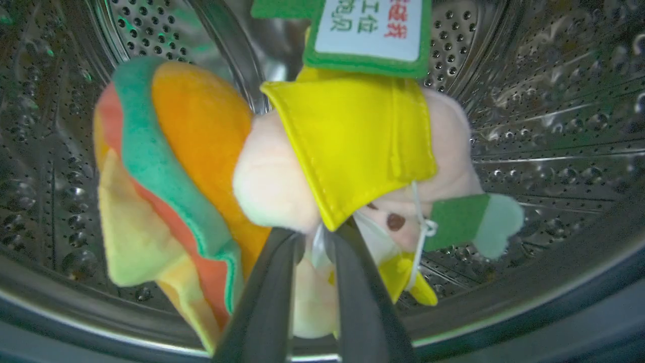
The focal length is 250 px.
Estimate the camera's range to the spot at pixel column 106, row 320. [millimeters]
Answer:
Looks like 136 millimeters.
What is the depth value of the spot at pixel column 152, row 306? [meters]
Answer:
Depth: 0.153 meters.
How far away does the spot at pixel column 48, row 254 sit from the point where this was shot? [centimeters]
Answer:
The camera is 13.6 centimeters from the spot at pixel column 48, row 254.
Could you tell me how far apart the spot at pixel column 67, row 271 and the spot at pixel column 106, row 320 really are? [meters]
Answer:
0.037 meters or so.
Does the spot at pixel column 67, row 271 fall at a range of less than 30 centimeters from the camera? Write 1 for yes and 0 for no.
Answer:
1
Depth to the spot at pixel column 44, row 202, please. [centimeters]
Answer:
Close to 14.3 centimeters.
